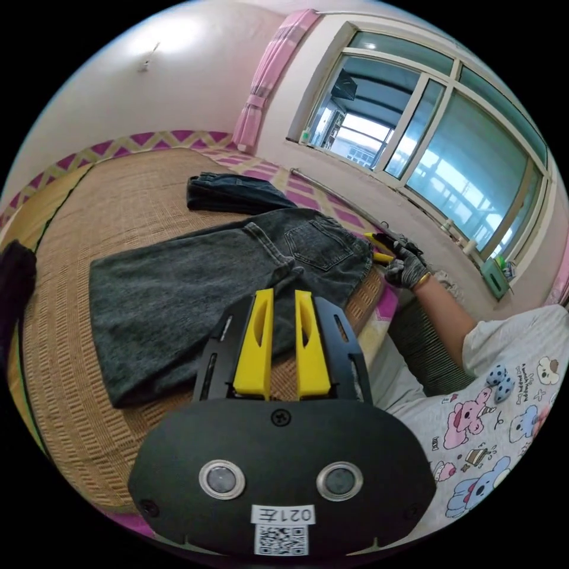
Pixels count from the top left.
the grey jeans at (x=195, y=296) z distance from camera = 0.211 m
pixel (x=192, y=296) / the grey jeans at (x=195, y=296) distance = 0.005 m
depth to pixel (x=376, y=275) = 0.448 m
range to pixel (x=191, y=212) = 0.351 m
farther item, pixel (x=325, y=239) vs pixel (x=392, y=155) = pixel (x=392, y=155)
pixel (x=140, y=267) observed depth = 0.206 m
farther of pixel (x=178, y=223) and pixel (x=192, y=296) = pixel (x=178, y=223)
